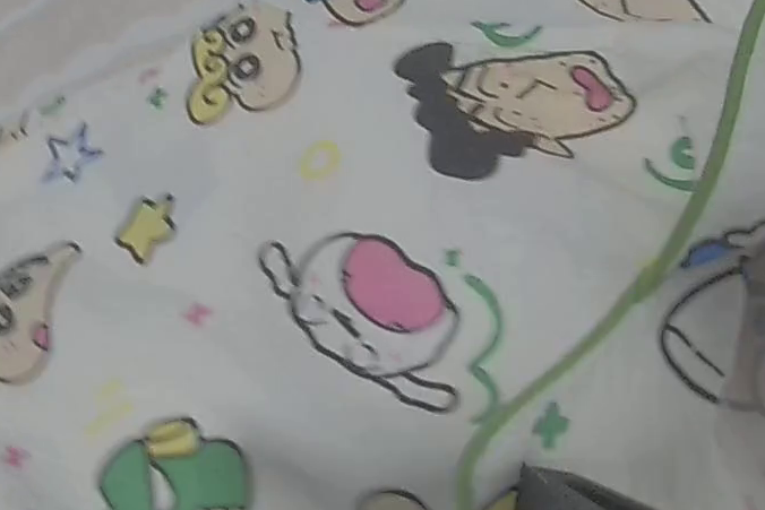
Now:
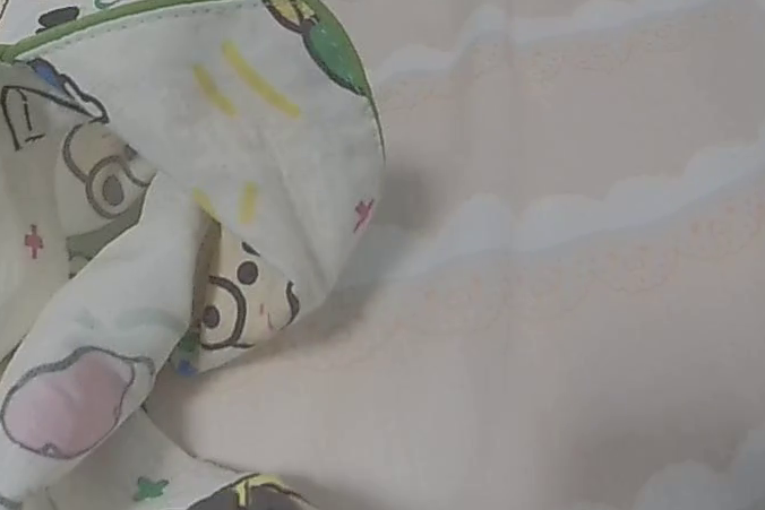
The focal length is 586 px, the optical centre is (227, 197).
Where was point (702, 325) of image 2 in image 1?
out of view
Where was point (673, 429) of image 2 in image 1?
out of view
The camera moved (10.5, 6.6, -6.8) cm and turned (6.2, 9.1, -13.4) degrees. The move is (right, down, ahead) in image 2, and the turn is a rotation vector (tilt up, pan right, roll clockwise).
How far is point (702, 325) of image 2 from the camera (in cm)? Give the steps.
In image 1: out of view, so can't triangulate
Depth by eye ≈ 11.9 cm
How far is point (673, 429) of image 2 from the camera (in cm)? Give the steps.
In image 1: out of view, so can't triangulate
Depth by eye ≈ 10.7 cm
